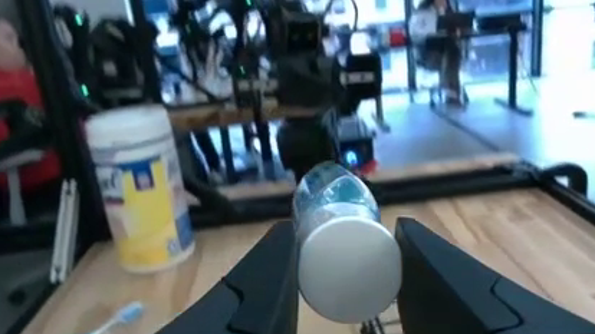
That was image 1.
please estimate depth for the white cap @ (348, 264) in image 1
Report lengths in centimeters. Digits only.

9.5

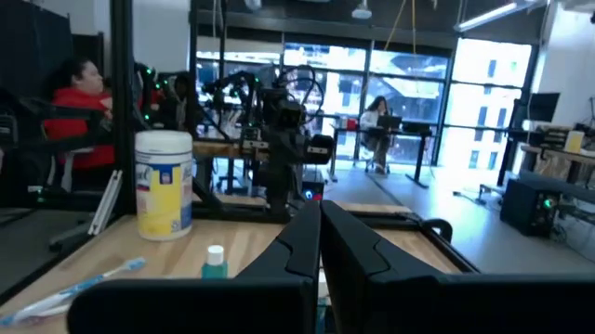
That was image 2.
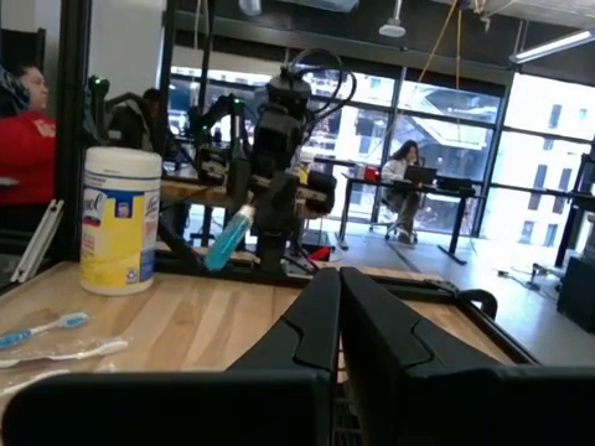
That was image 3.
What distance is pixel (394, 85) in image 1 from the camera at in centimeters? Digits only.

456.4

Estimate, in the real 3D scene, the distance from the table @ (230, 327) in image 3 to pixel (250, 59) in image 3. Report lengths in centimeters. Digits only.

424.9

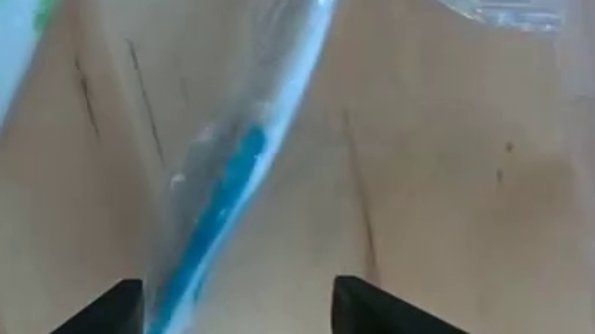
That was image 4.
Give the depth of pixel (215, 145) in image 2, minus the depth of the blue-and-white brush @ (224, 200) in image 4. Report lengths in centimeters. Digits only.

158.0

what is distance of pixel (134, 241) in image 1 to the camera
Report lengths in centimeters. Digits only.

61.5

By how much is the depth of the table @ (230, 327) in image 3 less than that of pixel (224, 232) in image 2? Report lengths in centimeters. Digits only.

10.5

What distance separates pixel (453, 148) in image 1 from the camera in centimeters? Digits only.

336.8

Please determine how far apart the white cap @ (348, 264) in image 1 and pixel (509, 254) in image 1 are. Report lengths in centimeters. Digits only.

54.3

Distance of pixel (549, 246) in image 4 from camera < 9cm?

no

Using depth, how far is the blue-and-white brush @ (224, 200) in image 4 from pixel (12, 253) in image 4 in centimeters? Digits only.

5.2

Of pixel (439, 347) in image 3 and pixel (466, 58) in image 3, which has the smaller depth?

pixel (439, 347) in image 3

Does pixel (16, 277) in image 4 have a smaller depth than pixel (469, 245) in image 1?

yes

